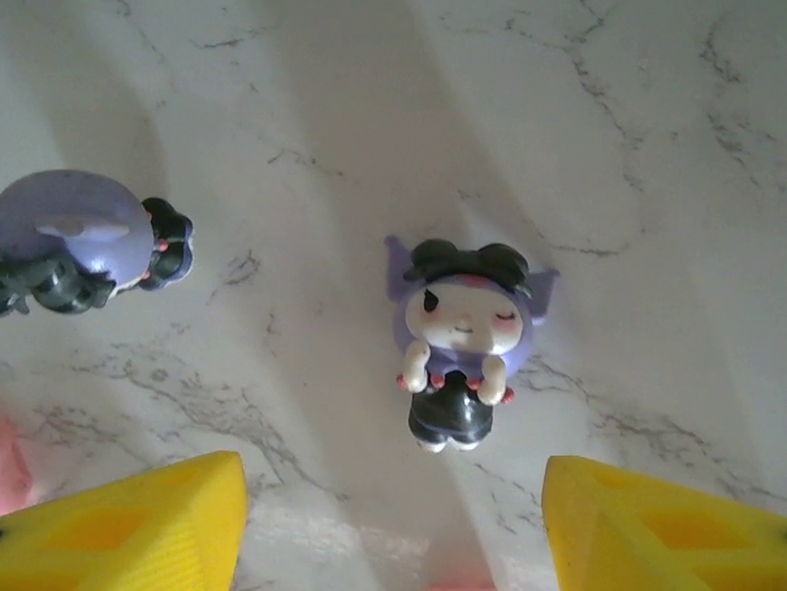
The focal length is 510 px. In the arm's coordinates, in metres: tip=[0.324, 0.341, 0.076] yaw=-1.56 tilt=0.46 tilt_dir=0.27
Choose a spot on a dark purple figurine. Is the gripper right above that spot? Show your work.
Dark purple figurine: pixel (471, 305)
Where the gripper would land: (414, 425)
Error right in the image ≈ 0.014 m
Error up in the image ≈ 0.031 m
Image right, in the arm's axes = (cos(yaw), sin(yaw)) = (cos(-1.56), sin(-1.56)) = (0.011, -1.000)
Image up, in the arm's axes = (-sin(yaw), cos(yaw)) = (1.000, 0.011)
Move = error right × image right + error up × image up = 0.014 × (0.011, -1.000) + 0.031 × (1.000, 0.011) = (0.031, -0.014) m
Goal = tip + move = (0.324, 0.341) + (0.031, -0.014) = (0.355, 0.327) m
Distance to move = √(0.031² + (-0.014)²) = 0.034 m
Lined up (within 0.02 m)? 0.034 ≥ 0.02, so no
